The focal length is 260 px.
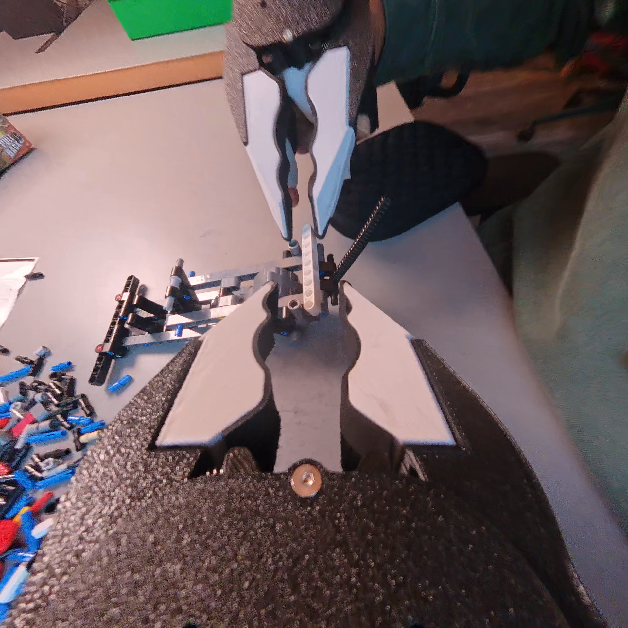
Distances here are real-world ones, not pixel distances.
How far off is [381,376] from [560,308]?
16.8 cm

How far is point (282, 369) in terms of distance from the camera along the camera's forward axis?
0.675 ft

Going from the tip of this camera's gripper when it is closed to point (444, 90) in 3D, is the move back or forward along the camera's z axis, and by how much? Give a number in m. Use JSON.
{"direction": "forward", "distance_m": 0.792}

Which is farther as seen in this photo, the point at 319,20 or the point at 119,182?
the point at 119,182

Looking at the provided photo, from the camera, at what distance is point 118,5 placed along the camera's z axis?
450 mm

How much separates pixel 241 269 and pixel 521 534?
0.622 feet

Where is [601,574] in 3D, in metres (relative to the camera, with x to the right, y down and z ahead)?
(0.150, 0.136, 0.137)

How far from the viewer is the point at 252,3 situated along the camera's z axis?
15.5cm

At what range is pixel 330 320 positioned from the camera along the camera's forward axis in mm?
222

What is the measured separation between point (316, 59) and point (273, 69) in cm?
2.7

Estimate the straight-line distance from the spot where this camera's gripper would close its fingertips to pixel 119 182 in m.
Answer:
0.354

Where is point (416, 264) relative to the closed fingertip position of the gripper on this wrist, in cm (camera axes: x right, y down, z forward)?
(9.3, -3.0, 8.7)

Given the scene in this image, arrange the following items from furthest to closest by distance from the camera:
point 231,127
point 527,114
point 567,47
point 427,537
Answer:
point 527,114, point 231,127, point 567,47, point 427,537

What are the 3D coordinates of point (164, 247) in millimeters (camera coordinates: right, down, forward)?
(-160, -71, 280)

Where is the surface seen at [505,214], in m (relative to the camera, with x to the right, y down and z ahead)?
(0.209, -0.109, 0.287)

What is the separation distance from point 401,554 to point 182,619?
1.32 inches

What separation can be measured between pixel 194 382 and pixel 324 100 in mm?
171

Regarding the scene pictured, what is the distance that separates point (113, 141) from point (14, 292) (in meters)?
0.269

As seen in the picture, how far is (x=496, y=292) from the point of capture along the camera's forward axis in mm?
219

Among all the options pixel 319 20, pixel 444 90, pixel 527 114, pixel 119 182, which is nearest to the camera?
pixel 319 20

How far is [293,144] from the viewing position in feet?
0.652

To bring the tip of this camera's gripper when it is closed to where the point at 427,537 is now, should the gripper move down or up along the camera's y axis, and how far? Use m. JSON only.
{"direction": "down", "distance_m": 0.052}

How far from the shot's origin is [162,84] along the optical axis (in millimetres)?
457

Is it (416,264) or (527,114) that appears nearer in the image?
(416,264)

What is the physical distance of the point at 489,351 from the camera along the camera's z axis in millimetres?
197

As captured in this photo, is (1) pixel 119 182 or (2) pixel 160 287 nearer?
(2) pixel 160 287

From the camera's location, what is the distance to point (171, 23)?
0.479m
